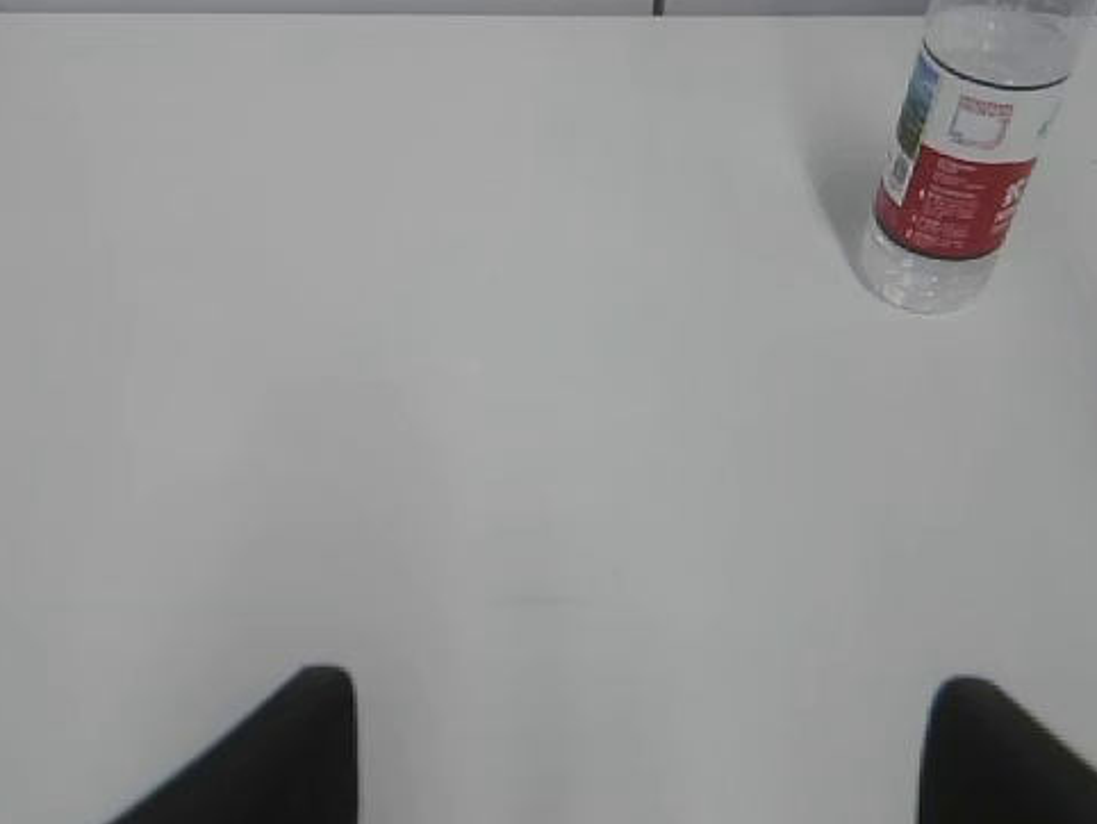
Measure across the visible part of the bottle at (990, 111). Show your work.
Real span ≈ 5.8 cm
Edge pixels: (911, 81), (1047, 133)
Span in the image = √((1047 - 911)² + (133 - 81)²) = 146 px
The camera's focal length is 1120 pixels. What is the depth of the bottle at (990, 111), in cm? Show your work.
Depth = focal length × real span / span in the image = 1120 × 5.8 / 146 = 44.5 cm
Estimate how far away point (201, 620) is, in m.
0.393
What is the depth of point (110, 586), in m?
0.400
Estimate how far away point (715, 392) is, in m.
0.480
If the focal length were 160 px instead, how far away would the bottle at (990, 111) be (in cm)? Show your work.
Depth = focal length × real span / span in the image = 160 × 5.8 / 146 = 6.4 cm
